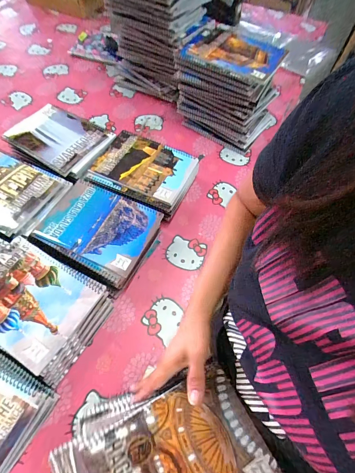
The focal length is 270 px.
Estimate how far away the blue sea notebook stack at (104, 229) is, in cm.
54.5
